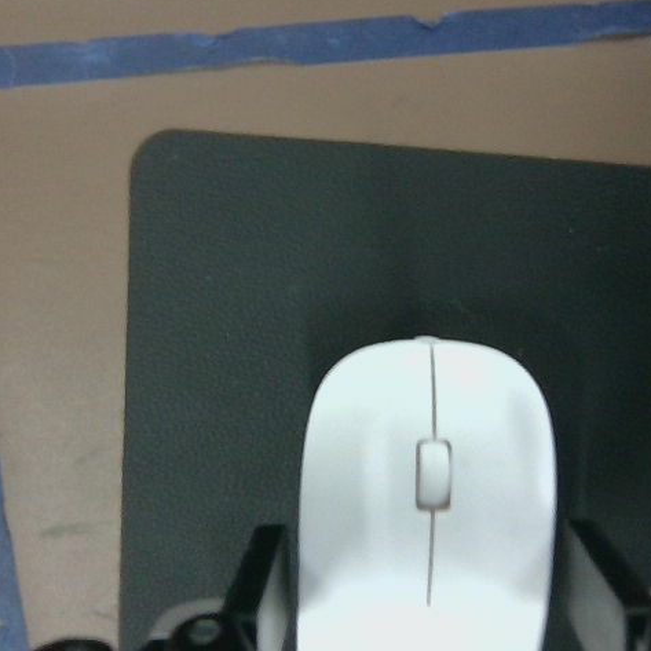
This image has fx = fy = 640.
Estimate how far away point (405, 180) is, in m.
0.16
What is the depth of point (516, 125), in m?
0.16
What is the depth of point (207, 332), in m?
0.17
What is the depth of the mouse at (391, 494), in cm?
13.8
